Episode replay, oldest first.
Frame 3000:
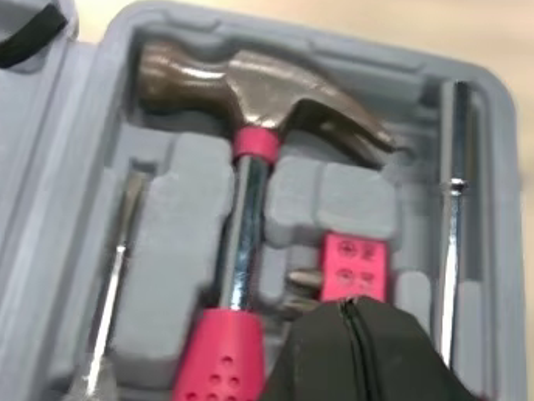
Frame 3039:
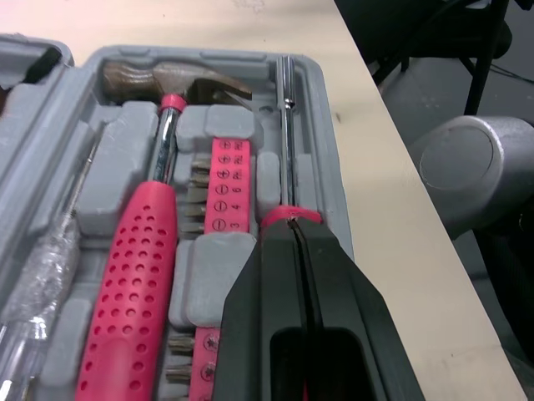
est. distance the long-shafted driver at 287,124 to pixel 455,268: 0.091 m
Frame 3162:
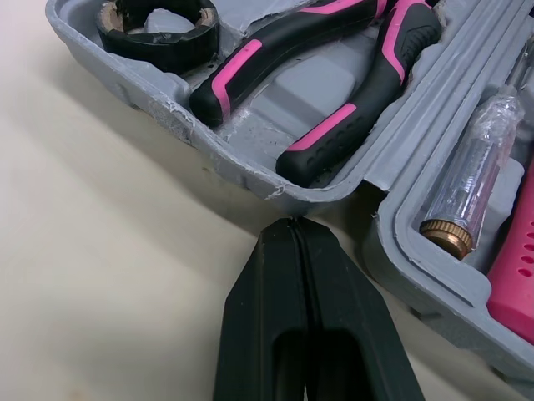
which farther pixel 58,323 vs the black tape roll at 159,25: the black tape roll at 159,25
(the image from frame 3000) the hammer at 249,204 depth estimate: 0.158 m
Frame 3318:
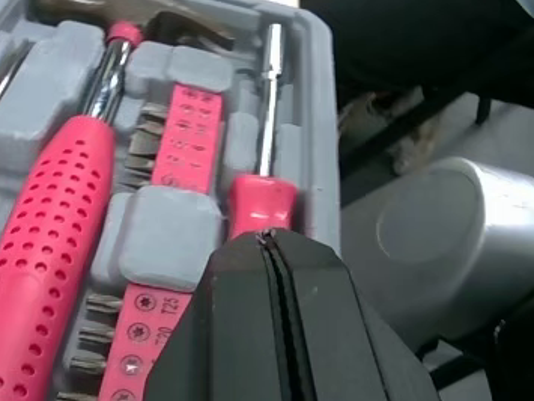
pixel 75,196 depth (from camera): 0.143 m
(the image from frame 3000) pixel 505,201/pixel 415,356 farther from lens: pixel 505,201
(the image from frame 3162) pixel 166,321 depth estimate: 0.086 m
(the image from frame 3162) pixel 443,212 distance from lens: 0.091 m
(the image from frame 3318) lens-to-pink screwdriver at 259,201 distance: 0.157 m
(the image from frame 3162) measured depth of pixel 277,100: 0.115 m
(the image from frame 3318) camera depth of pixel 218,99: 0.185 m
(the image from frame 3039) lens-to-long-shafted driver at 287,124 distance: 0.148 m
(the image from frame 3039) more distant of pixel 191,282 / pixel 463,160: pixel 463,160
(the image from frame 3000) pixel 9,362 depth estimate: 0.134 m
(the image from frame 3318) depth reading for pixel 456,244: 0.279 m
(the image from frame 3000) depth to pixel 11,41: 0.170 m
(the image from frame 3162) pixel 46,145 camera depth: 0.107 m
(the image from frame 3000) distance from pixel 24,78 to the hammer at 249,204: 0.070 m
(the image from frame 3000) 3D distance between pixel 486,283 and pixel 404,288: 0.022 m
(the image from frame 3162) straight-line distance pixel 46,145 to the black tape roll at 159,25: 0.056 m
